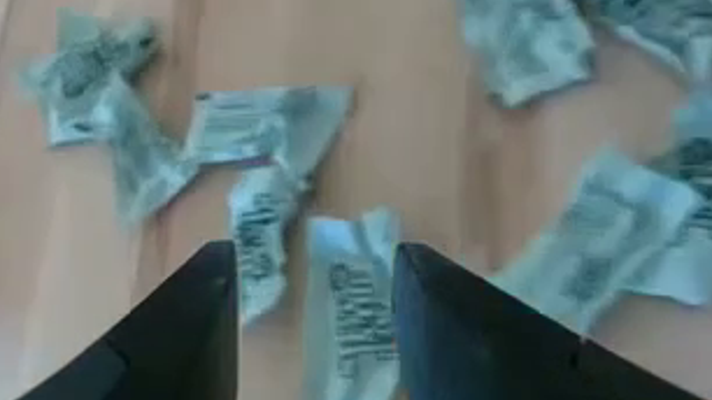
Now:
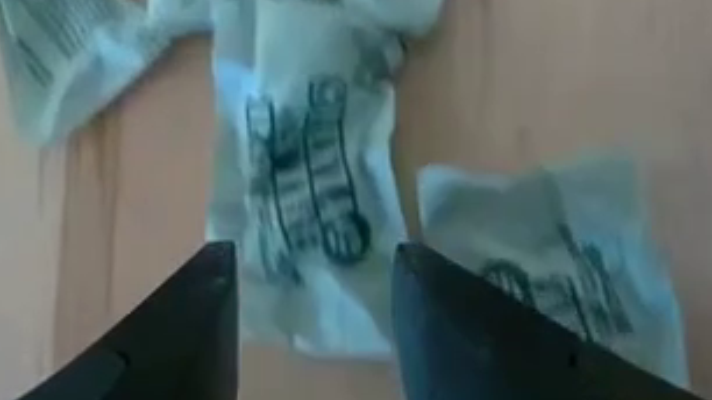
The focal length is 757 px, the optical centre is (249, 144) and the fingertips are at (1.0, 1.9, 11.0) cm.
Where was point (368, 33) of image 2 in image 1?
[285, 174]
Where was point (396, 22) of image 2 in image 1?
[296, 169]
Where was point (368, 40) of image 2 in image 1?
[286, 177]
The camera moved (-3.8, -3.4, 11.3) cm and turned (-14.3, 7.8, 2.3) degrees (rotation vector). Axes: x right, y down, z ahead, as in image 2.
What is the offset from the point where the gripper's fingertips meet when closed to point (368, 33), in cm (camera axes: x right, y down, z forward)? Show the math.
Match in image 1: (285, 174)
Lens distortion: small
Corrected for the turn = (285, 174) rotated by (14.3, -7.8, -2.3) degrees = (178, -17)
Parallax in x = 178 - 368 = -190 px
Pixels from centre = 178 - 249 = -71 px
Depth = (focal length × move right - pixels from centre × move ahead) / parallax = (757 × (-3.8) - (-71) × 11.3) / (-190) = (-2876.6 - (-802.3)) / (-190) = -2074.3 / (-190) = 10.9 cm
Right of the camera = (x - centre x) × depth / focal length = (368 - 249) × 10.9 / 757 = 1.7 cm
Down from the camera = (y - centre y) × depth / focal length = (33 - 144) × 10.9 / 757 = -1.6 cm
Offset = (right, down, depth) - fingertips = (1.7, -1.6, 10.9) - (1.0, 1.9, 11.0) = (0.7, -3.5, -0.1) cm
Is that point where the fingertips would close? no
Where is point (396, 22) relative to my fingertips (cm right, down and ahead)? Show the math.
Match in image 1: (296, 169)
Lens distortion: small
Corrected for the turn = (296, 169) rotated by (14.3, -7.8, -2.3) degrees = (189, -23)
Parallax in x = 189 - 396 = -207 px
Pixels from centre = 189 - 249 = -60 px
Depth = (focal length × move right - pixels from centre × move ahead) / parallax = (757 × (-3.8) - (-60) × 11.3) / (-207) = (-2876.6 - (-678)) / (-207) = -2198.6 / (-207) = 10.6 cm
Right of the camera = (x - centre x) × depth / focal length = (396 - 249) × 10.6 / 757 = 2.1 cm
Down from the camera = (y - centre y) × depth / focal length = (22 - 144) × 10.6 / 757 = -1.7 cm
Offset = (right, down, depth) - fingertips = (2.1, -1.7, 10.6) - (1.0, 1.9, 11.0) = (1.1, -3.6, -0.4) cm
Is that point where the fingertips would close? no
